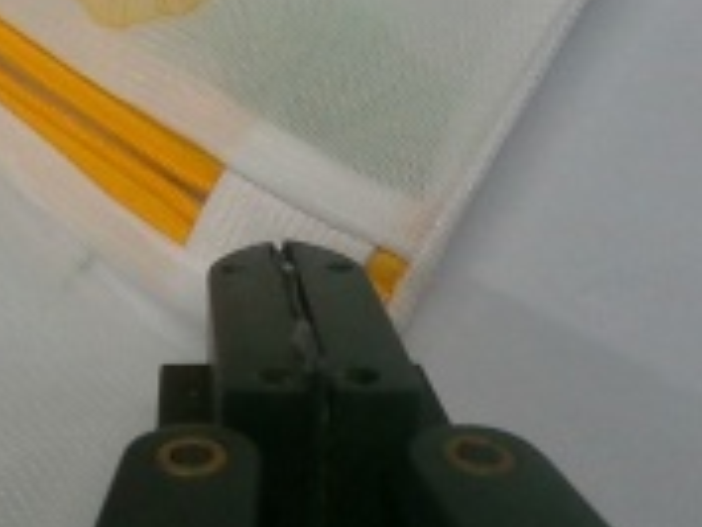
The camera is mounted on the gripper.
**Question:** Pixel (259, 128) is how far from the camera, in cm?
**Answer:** 11.5 cm.

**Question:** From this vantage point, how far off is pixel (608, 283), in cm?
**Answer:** 10.6 cm.

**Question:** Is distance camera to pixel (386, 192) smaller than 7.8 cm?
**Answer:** No.

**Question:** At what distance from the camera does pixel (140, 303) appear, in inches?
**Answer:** 4.2 in.

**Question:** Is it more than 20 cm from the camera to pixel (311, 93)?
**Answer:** No.

